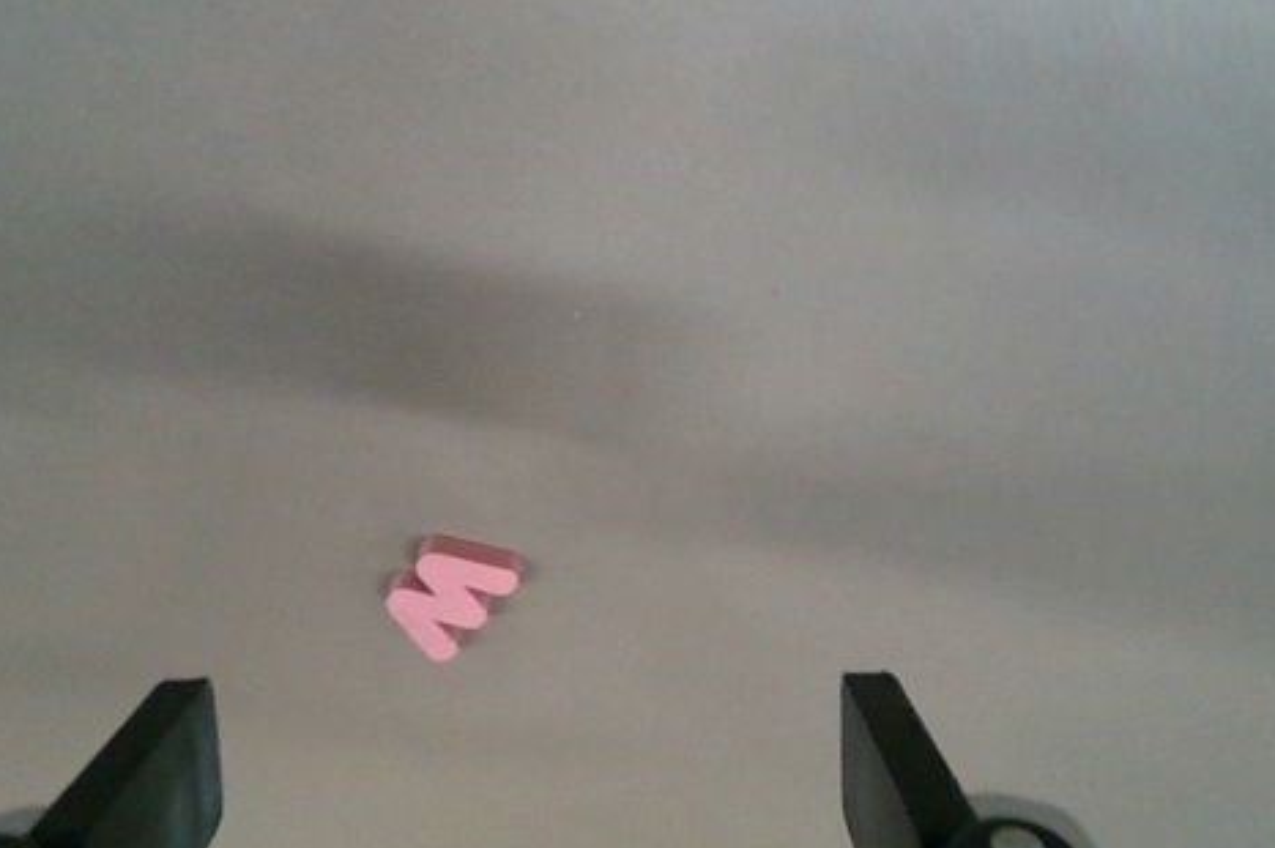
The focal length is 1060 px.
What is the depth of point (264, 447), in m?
0.258
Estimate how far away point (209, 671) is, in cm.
28.7
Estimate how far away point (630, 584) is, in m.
0.274
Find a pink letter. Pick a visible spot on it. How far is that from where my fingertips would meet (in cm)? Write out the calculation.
Where the fingertips would meet: at (532, 690), depth ≈ 16.4 cm
Pink letter: at (452, 597), depth ≈ 26.6 cm
Ahead = object depth − fingertip depth = 26.6 − 16.4 = 10.2 cm
Right of the fingertips ≈ -2.7 cm
Down from the fingertips ≈ 1.4 cm
Straight-line distance = √(ahead² + right² + down²) = √(10.2² + (-2.7)² + 1.4²) = 10.6 cm
